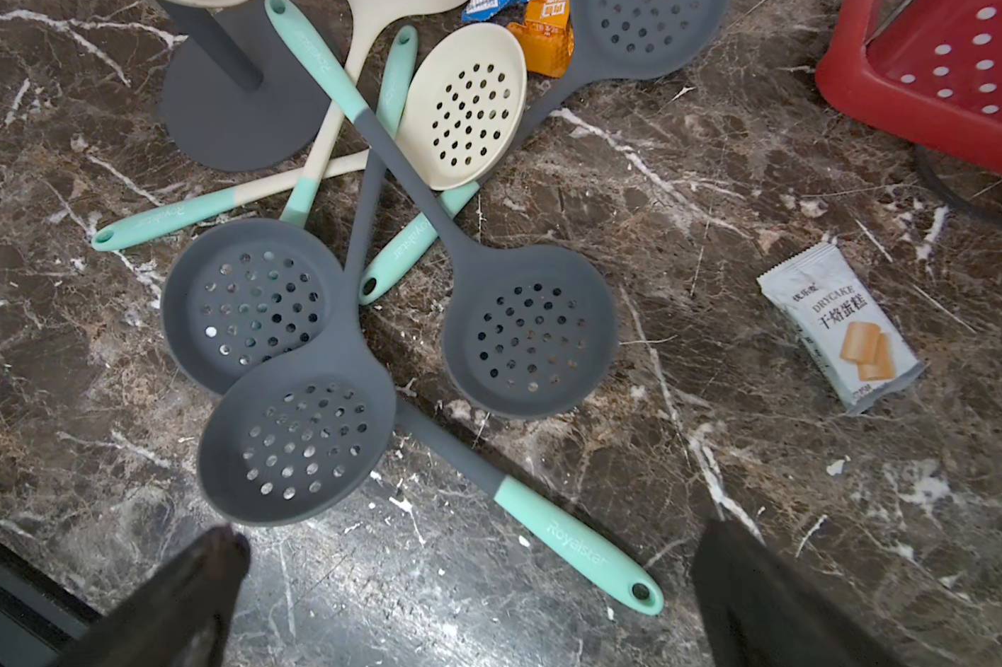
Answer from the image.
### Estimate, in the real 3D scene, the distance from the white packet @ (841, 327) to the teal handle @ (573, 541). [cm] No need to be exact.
approx. 19cm

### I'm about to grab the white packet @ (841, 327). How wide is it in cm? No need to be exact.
approx. 5cm

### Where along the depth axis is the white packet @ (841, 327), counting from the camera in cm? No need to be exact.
approx. 27cm

